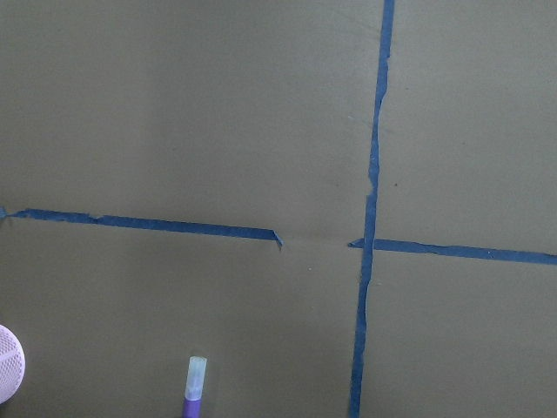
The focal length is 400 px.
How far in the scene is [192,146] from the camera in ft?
1.291

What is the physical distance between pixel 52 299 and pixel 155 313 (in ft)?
0.338

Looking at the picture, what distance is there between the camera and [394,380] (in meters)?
0.373

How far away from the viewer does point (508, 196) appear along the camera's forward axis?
376 mm

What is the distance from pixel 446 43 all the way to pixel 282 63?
0.158 metres

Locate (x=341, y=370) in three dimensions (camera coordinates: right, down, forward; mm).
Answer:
(58, 152, 376)

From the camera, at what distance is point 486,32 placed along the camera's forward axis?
1.260 ft

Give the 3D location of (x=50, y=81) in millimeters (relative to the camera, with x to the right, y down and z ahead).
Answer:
(-230, -127, 404)

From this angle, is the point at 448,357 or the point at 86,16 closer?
the point at 448,357

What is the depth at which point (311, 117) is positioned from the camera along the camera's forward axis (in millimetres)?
389

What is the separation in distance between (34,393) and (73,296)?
101 mm

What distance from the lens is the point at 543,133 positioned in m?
0.377

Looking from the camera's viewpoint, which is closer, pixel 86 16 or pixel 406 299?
pixel 406 299

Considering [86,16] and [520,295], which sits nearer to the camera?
[520,295]

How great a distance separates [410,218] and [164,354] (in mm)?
268

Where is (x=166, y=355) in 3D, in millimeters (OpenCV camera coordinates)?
(-108, 141, 384)

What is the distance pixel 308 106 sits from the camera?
1.278 feet

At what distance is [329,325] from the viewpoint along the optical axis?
0.378m

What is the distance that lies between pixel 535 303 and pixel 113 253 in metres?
0.401

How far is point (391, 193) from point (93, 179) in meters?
0.290

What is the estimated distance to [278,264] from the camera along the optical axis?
0.384 metres
